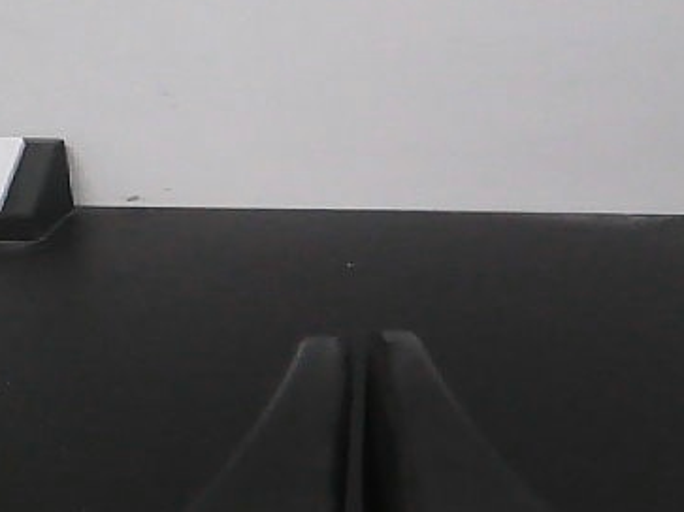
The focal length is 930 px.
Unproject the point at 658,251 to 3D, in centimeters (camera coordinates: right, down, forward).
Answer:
(27.1, -0.4, 80.5)

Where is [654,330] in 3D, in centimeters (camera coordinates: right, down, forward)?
(22.5, 5.3, 68.1)

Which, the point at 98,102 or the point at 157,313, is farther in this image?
the point at 98,102

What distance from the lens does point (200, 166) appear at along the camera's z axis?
35.56 inches

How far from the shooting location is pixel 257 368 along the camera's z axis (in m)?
0.637

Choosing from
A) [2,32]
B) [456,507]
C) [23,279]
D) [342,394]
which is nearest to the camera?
[456,507]

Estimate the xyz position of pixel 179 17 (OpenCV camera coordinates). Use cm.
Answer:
(-14.7, -21.7, 84.2)

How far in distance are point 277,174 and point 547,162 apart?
0.840ft

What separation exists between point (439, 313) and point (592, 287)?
5.22 inches

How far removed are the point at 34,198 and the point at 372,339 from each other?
371 millimetres

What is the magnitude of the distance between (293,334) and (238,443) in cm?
14.1

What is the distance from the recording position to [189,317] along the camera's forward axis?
27.75 inches

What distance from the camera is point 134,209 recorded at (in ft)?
3.006

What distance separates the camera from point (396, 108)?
862 mm

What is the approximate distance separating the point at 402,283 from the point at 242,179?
0.763ft

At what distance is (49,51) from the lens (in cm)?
86.7

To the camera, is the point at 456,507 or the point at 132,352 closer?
the point at 456,507

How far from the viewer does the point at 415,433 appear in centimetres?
9.5

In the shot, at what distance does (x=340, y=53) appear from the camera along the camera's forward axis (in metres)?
0.843

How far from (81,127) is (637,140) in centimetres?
52.4

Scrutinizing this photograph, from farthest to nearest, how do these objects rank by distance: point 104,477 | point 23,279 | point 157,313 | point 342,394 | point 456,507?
point 23,279
point 157,313
point 104,477
point 342,394
point 456,507

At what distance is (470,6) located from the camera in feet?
2.673

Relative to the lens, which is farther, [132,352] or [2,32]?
[2,32]
